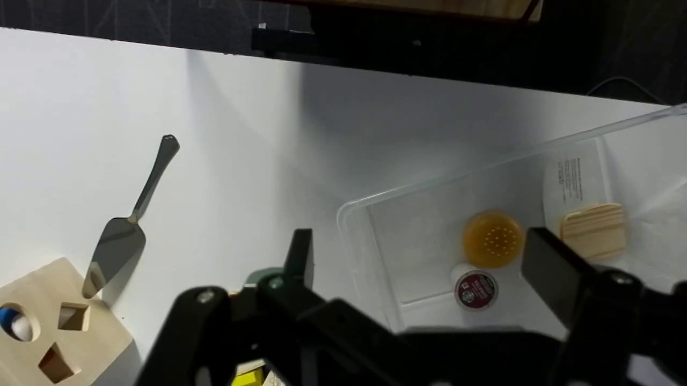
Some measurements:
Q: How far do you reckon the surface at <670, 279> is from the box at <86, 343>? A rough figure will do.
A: Roughly 701 mm.
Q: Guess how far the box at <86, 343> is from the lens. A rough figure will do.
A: Roughly 454 mm.
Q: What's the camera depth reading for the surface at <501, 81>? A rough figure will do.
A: Roughly 1177 mm.
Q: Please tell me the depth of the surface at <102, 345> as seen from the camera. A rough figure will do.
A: Roughly 471 mm.
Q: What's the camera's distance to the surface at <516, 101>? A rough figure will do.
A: Roughly 449 mm.
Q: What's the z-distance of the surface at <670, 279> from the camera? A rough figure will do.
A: Roughly 484 mm.
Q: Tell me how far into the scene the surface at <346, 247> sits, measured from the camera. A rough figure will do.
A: Roughly 486 mm.
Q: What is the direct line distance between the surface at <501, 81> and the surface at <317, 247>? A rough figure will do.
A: Roughly 944 mm.
